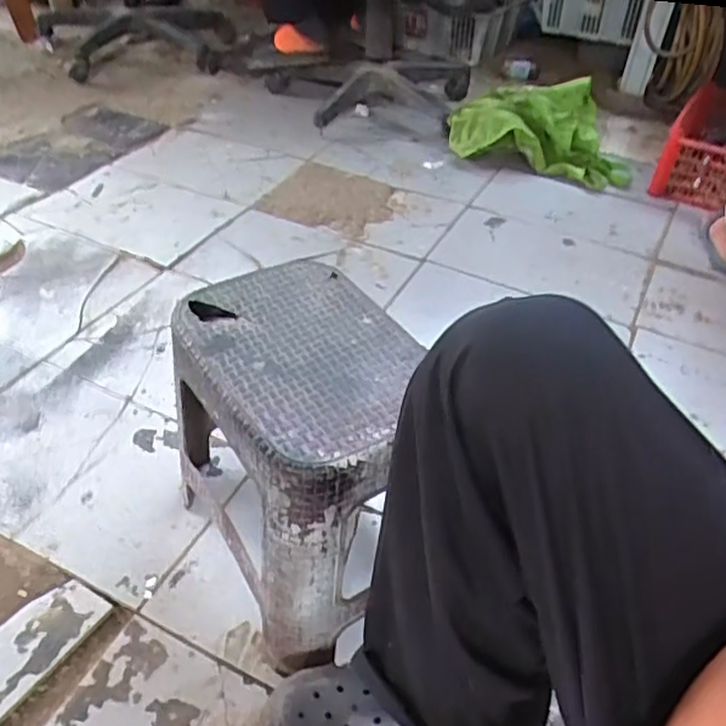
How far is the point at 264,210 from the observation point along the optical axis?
140.1 cm

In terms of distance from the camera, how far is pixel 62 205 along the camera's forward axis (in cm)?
139.4

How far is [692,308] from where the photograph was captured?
1242mm

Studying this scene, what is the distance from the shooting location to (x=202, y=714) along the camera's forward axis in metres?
0.680

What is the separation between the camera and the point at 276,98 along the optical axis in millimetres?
1745

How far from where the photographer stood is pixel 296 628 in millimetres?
676

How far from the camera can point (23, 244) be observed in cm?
128.8

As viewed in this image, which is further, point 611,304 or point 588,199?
point 588,199

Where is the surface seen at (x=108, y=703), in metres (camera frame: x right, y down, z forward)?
(-0.254, 0.341, 0.682)

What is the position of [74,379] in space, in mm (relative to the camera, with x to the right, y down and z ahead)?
(-423, 24, 1000)

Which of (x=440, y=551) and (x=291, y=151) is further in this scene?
(x=291, y=151)

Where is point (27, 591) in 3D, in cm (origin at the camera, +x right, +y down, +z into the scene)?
(-38.3, 26.1, 77.8)

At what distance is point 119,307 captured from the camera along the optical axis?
113.0 cm

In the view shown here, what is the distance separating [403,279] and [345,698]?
78.4 centimetres

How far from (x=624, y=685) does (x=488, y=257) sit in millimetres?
1052

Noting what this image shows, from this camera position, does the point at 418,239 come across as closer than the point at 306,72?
Yes

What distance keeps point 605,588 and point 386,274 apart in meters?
0.959

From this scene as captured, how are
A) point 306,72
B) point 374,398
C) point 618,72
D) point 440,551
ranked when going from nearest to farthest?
point 440,551
point 374,398
point 306,72
point 618,72

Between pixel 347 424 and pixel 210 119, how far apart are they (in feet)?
4.175

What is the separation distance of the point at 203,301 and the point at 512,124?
116.9 centimetres

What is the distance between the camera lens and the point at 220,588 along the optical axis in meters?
0.786

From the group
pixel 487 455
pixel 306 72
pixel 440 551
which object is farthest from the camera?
pixel 306 72

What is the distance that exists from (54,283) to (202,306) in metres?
0.633
